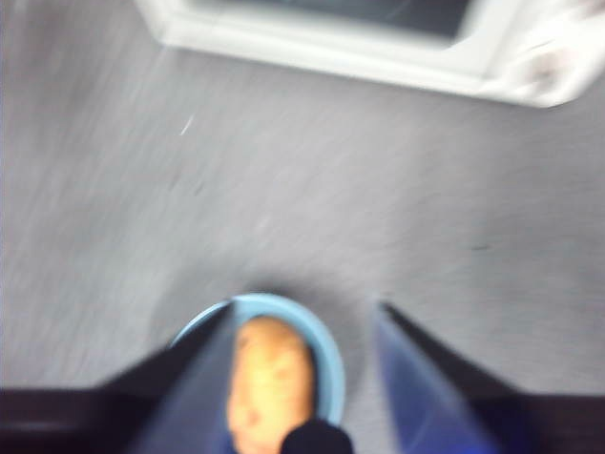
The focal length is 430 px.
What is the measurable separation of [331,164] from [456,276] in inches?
5.67

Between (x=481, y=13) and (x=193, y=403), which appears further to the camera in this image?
(x=481, y=13)

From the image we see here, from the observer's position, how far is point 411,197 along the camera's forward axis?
0.37 m

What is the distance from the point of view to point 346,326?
0.34 metres

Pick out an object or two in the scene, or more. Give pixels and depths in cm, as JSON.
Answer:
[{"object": "bowl", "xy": [327, 361], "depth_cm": 29.7}]

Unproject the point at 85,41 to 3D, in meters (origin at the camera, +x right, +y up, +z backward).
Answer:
(-0.220, 0.188, -0.441)

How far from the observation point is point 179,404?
8.0 cm

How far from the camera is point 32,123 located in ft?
1.36

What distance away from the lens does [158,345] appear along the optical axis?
347 millimetres

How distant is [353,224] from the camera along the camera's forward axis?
0.37 metres

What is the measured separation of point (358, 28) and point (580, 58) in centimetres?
16.3

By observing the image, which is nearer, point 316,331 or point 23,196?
point 316,331

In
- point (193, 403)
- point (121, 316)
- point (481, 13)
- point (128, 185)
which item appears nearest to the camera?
point (193, 403)

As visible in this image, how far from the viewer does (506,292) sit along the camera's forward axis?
34.5 cm

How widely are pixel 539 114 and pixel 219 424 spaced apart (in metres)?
0.40

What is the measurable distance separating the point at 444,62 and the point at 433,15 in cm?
4.8

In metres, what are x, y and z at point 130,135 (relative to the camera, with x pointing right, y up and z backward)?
(-0.161, 0.085, -0.406)

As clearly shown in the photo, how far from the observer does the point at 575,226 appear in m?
0.36
